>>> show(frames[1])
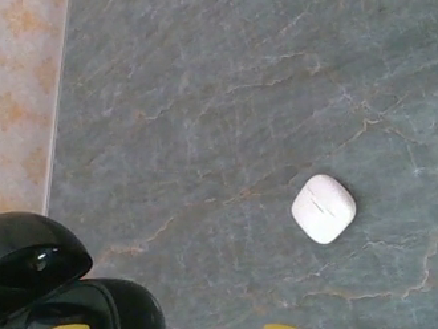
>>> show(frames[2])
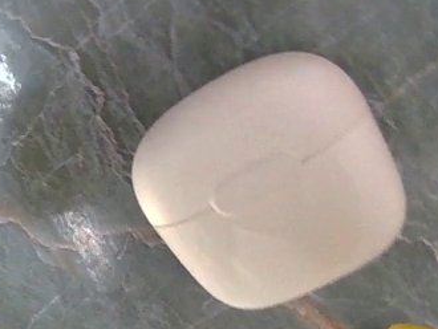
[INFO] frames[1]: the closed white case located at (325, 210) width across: 0.044 m.
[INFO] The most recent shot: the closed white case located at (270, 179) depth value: 0.088 m.
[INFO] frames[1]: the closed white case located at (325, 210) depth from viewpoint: 0.384 m.
